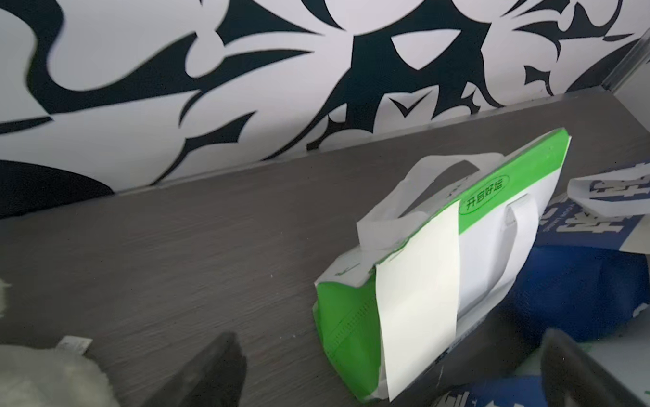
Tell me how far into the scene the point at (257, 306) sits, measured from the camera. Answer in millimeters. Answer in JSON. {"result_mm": 418}
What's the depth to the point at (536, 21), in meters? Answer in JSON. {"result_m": 0.46}
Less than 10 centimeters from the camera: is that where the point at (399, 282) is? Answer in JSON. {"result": false}
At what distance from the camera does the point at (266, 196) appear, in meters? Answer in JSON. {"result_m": 0.49}
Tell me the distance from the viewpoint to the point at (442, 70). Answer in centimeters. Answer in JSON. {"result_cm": 48}
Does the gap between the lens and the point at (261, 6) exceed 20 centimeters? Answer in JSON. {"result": true}
